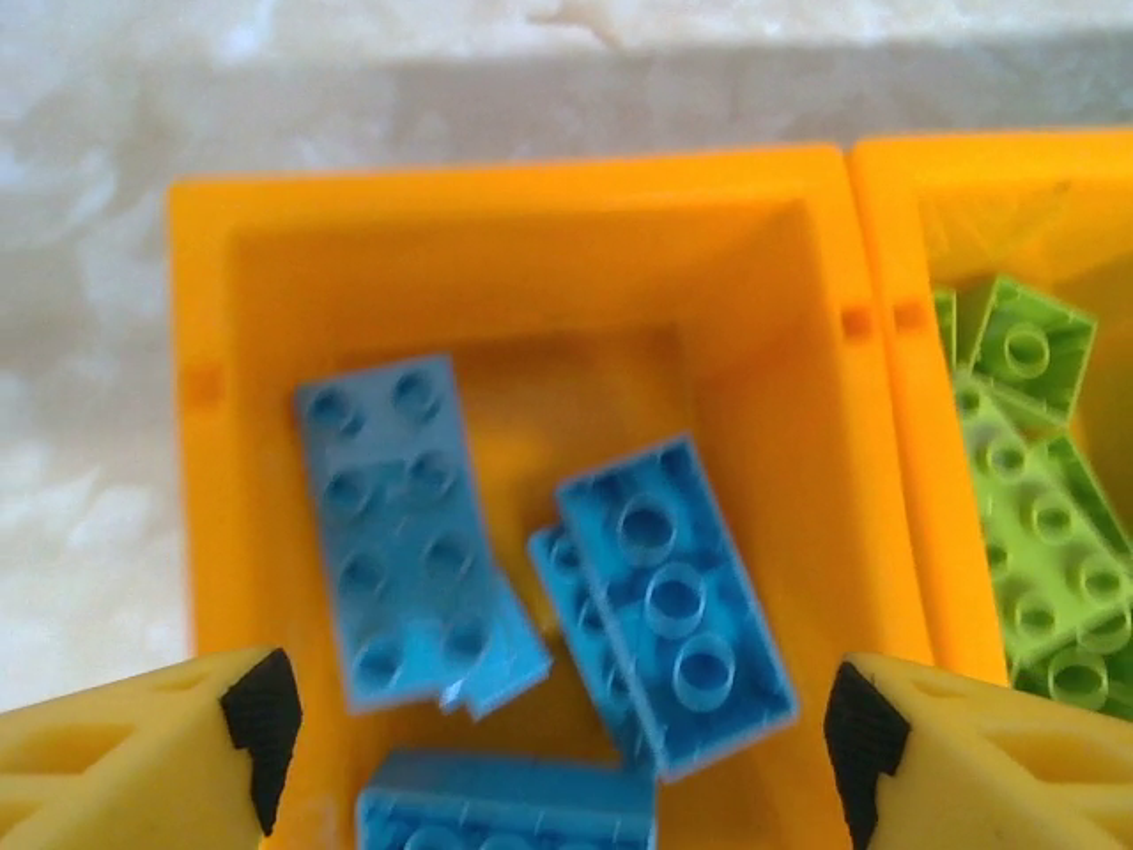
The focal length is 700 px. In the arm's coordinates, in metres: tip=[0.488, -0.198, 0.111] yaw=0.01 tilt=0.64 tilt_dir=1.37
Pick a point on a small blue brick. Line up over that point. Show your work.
Small blue brick: pixel (553, 553)
Where the gripper would land: (518, 635)
Offset right in the image ≈ 0.008 m
Offset up in the image ≈ 0.018 m
Image right, in the arm's axes = (cos(yaw), sin(yaw)) = (cos(0.01), sin(0.01)) = (1.000, 0.010)
Image up, in the arm's axes = (-sin(yaw), cos(yaw)) = (-0.010, 1.000)
Move = offset right × image right + offset up × image up = 0.008 × (1.000, 0.010) + 0.018 × (-0.010, 1.000) = (0.008, 0.018) m
Target = tip + move = (0.488, -0.198) + (0.008, 0.018) = (0.496, -0.180) m
Length of the move = √(0.008² + 0.018²) = 0.01970 m
Lined up before moving (within 0.02 m)? 0.01970 < 0.02, so yes
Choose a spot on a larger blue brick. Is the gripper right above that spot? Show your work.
Larger blue brick: pixel (454, 801)
Where the gripper would land: (518, 635)
Offset right in the image ≈ -0.012 m
Offset up in the image ≈ -0.034 m
Image right, in the arm's axes = (cos(yaw), sin(yaw)) = (cos(0.01), sin(0.01)) = (1.000, 0.010)
Image up, in the arm's axes = (-sin(yaw), cos(yaw)) = (-0.010, 1.000)
Move = offset right × image right + offset up × image up = -0.012 × (1.000, 0.010) + (-0.034) × (-0.010, 1.000) = (-0.012, -0.034) m
Target = tip + move = (0.488, -0.198) + (-0.012, -0.034) = (0.476, -0.232) m
Length of the move = √((-0.012)² + (-0.034)²) = 0.036 m
Lined up (within 0.02 m)? 0.036 ≥ 0.02, so no
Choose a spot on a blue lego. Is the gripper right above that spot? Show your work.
Blue lego: pixel (675, 597)
Where the gripper would land: (518, 635)
Offset right in the image ≈ 0.033 m
Offset up in the image ≈ 0.009 m
Image right, in the arm's axes = (cos(yaw), sin(yaw)) = (cos(0.01), sin(0.01)) = (1.000, 0.010)
Image up, in the arm's axes = (-sin(yaw), cos(yaw)) = (-0.010, 1.000)
Move = offset right × image right + offset up × image up = 0.033 × (1.000, 0.010) + 0.009 × (-0.010, 1.000) = (0.033, 0.009) m
Target = tip + move = (0.488, -0.198) + (0.033, 0.009) = (0.521, -0.189) m
Length of the move = √(0.033² + 0.009²) = 0.034 m
Lined up (within 0.02 m)? 0.034 ≥ 0.02, so no
